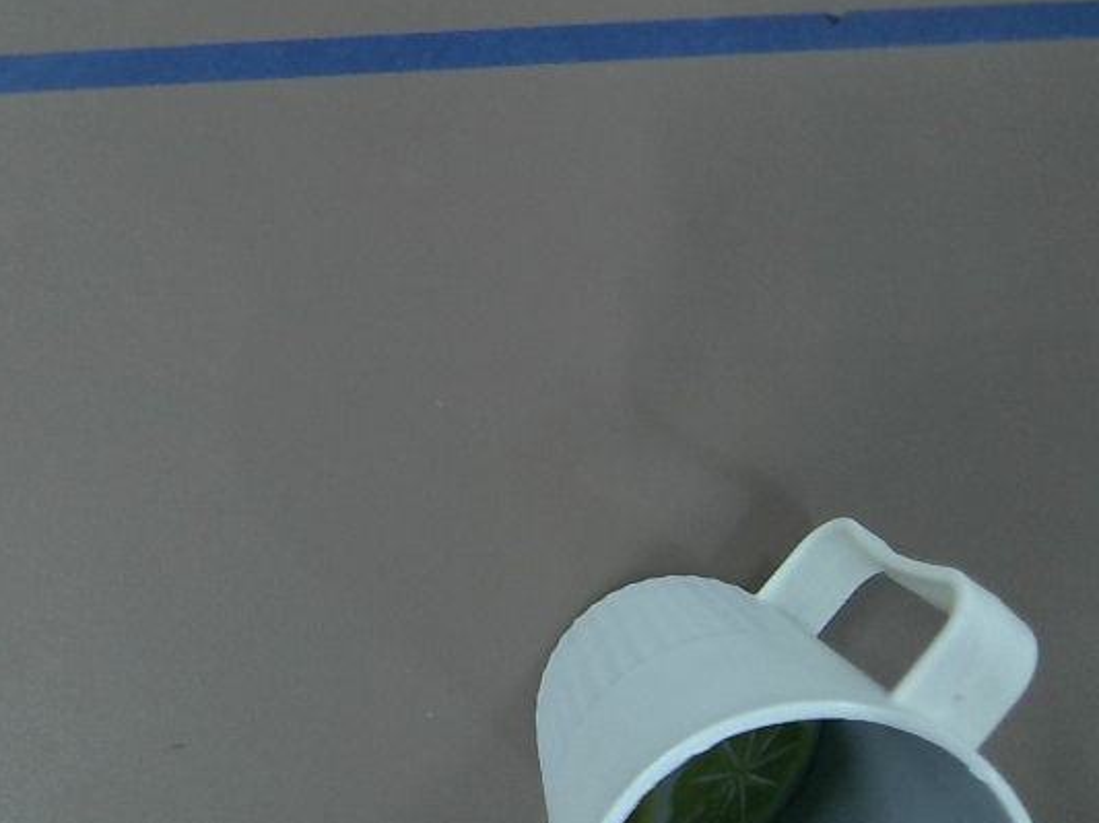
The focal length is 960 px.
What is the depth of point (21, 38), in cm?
24.8
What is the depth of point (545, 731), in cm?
22.8
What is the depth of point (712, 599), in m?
0.230
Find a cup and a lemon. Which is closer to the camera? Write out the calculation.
Cup: pixel (683, 663), depth: about 19.5 cm
Lemon: pixel (712, 807), depth: about 23.5 cm
Compare the depths: 19.5 < 23.5
Closer: cup
